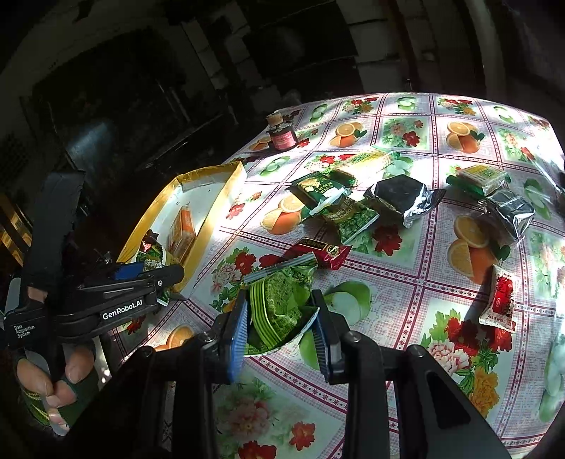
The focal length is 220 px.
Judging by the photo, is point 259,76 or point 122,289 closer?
point 122,289

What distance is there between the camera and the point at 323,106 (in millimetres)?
524

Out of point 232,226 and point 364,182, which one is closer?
point 364,182

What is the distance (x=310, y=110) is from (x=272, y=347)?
62.9cm

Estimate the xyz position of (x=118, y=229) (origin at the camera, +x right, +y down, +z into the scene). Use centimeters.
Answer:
(-210.2, -12.4, 228.1)

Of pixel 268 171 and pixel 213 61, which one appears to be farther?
pixel 213 61

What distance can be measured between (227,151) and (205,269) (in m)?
1.92

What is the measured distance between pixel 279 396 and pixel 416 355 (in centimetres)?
12.4

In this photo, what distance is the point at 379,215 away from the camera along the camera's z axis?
22.0 centimetres

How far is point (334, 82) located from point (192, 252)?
2.51 meters

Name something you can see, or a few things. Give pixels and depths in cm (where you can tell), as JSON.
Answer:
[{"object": "silver foil pouch", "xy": [403, 198], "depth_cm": 20.7}, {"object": "small red sachet", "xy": [501, 300]}, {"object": "crumpled green packet", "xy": [279, 300], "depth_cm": 11.3}]

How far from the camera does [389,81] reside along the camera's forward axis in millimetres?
1587

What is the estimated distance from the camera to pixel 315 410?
12.3cm

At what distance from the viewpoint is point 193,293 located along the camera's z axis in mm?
259

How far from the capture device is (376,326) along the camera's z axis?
15.5 centimetres

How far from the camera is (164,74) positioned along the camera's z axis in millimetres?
2342

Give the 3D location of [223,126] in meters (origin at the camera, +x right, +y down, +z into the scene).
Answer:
(-0.537, -1.076, 1.835)

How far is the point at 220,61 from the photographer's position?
7.091 ft
